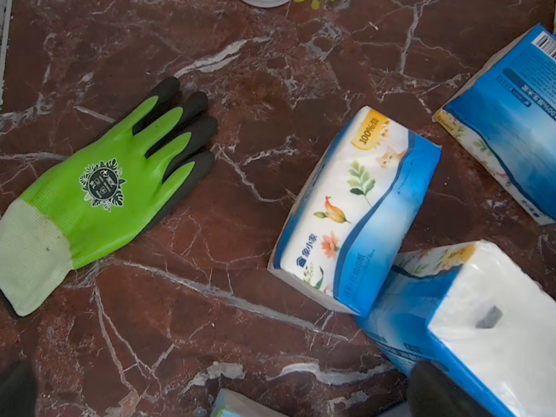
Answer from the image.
Can you tell how far point x=247, y=49 is from the camera, in inches?
14.8
What distance is there between point x=43, y=82 and point x=223, y=114, in inches?
7.5
Distance of point x=265, y=320 from the lens, in inches?
13.3
Which of the two, point x=517, y=58 or point x=466, y=220, is further from the camera?
point x=466, y=220
point x=441, y=79 or point x=43, y=82 nearer to camera
point x=43, y=82
How far is it from point x=265, y=320 over to point x=247, y=49, in inches?
10.0
Would point x=223, y=114 be more than 7 inches from the camera in this shot? (yes/no)
Yes
